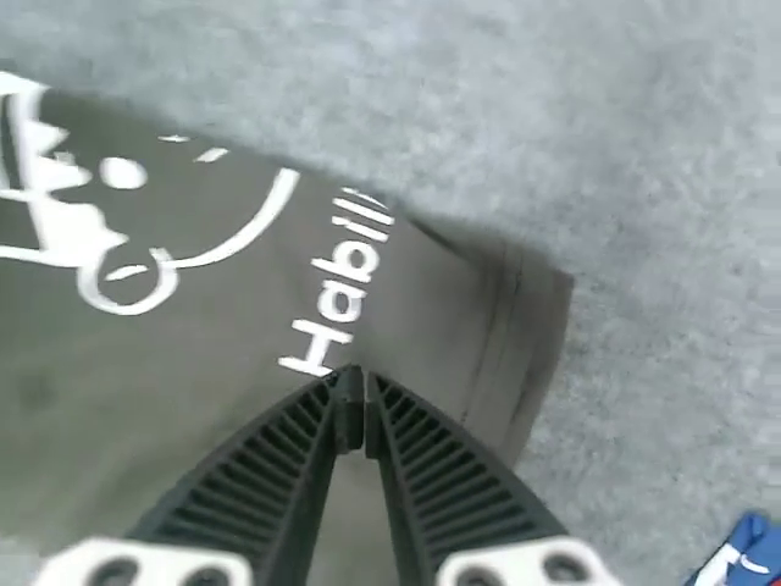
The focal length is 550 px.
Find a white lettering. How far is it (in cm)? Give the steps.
Position in the image: (343, 294)
Opposite edges: (318, 296), (360, 309)
Apparent span = √((360 − 318)² + (309 − 296)²) = 44 px
Real span ≈ 1.6 cm
Depth = focal length × real span ÷ apparent span = 550 × 1.6 ÷ 44 = 20.0 cm
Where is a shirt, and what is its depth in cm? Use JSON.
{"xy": [183, 365], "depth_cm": 18.4}
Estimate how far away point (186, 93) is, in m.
0.190
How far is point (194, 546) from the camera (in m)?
0.079
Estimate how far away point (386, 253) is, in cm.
20.0
